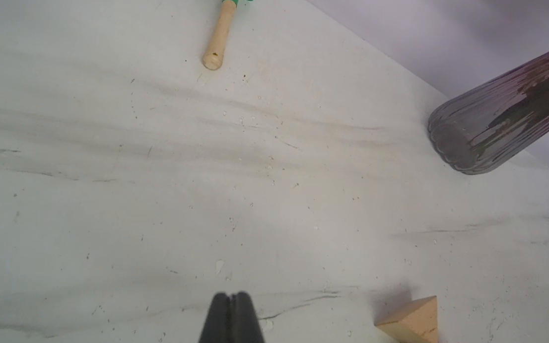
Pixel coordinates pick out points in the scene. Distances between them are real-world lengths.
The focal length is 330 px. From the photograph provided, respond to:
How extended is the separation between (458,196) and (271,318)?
31.7cm

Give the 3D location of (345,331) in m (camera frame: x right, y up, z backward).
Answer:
(0.056, -0.122, -0.309)

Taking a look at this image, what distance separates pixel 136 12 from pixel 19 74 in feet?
0.46

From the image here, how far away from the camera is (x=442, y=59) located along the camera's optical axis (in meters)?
0.57

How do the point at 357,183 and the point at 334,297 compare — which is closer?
the point at 334,297

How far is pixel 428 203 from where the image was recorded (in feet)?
1.44

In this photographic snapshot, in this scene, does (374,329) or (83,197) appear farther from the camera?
(374,329)

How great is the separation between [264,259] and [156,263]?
91mm

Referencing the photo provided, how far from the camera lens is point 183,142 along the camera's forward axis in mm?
302

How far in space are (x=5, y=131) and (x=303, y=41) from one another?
0.37m

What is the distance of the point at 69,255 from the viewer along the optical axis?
224mm

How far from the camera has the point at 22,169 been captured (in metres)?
0.23

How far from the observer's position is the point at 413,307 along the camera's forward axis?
1.080ft

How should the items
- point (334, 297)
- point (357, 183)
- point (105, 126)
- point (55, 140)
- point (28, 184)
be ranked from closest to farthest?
1. point (28, 184)
2. point (55, 140)
3. point (105, 126)
4. point (334, 297)
5. point (357, 183)

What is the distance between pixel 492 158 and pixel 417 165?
9.9cm

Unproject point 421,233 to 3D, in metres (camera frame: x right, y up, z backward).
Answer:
(0.160, -0.061, -0.409)

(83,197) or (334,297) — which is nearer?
(83,197)

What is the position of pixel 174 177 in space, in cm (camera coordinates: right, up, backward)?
(-8.8, -0.4, -28.5)

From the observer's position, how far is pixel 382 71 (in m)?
0.53

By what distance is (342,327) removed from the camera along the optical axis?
0.31 m

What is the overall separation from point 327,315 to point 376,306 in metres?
0.06

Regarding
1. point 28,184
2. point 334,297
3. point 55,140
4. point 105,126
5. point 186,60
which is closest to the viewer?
point 28,184

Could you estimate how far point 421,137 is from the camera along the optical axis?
0.49 meters
